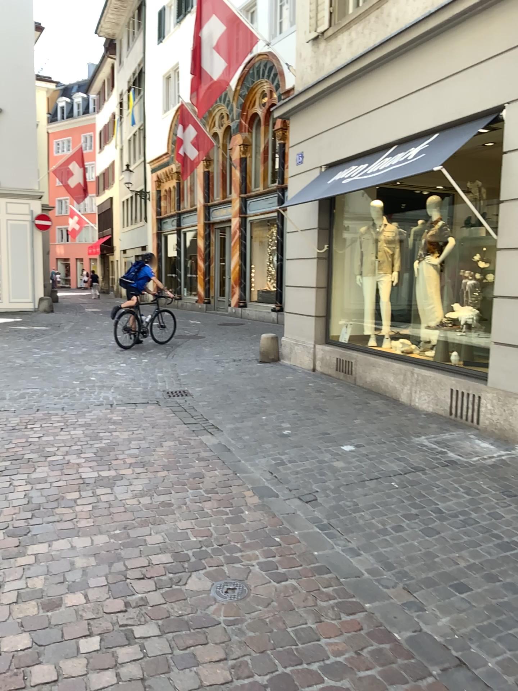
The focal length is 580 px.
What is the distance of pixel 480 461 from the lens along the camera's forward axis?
4414 millimetres

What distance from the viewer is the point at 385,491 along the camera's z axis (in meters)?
3.92

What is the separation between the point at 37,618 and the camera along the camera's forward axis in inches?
94.9

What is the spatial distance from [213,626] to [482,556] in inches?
60.7

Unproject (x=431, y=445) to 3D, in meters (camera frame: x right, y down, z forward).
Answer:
(1.42, 0.84, 4.79)

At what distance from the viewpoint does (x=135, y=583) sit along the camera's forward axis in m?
2.69

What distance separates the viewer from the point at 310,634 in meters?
2.39

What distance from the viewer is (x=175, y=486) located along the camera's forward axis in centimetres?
394

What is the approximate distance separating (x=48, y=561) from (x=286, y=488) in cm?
165

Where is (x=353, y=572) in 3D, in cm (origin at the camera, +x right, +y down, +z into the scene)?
(47, 115, 291)

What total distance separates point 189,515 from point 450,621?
159cm

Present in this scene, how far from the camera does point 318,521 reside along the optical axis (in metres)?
3.48

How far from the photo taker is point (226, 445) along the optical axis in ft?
16.0

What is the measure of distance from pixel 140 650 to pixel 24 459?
251cm

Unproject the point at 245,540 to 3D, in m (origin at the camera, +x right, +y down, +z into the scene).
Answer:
(-0.08, 1.09, 3.20)

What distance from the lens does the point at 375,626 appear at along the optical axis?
248 centimetres
